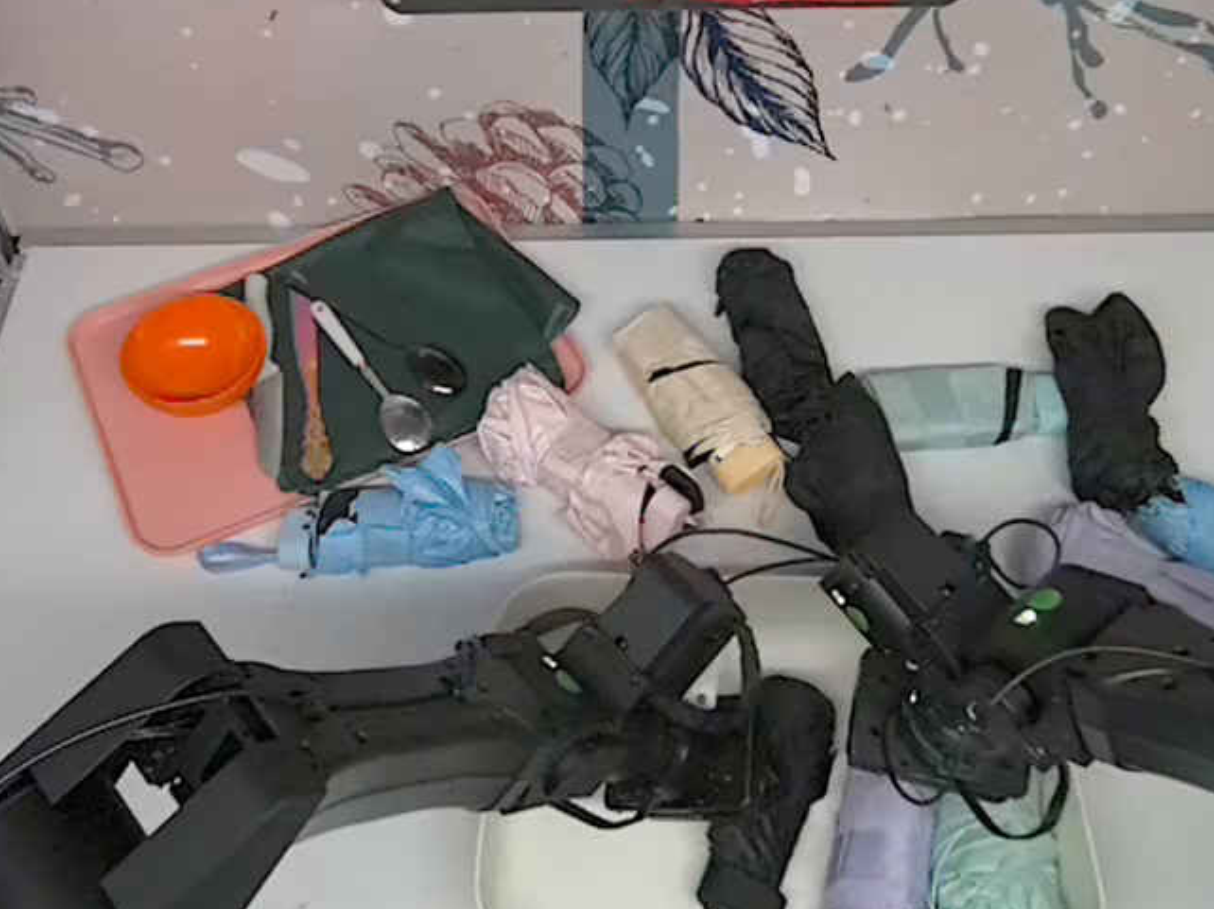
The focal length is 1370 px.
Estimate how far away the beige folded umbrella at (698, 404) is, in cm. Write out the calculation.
Endpoints: (627, 316), (769, 491)
Real size ≈ 18.3 cm
Size in the image = sqrt((769 - 627)^2 + (491 - 316)^2) = 225 px
Depth = focal length * real size / size in the image = 1370 * 18.3 / 225 = 111.4 cm
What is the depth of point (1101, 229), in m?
1.257
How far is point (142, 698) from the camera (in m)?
0.503
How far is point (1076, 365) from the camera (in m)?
1.076
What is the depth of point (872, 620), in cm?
71.2
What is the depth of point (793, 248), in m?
1.223
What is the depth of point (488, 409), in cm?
104.7
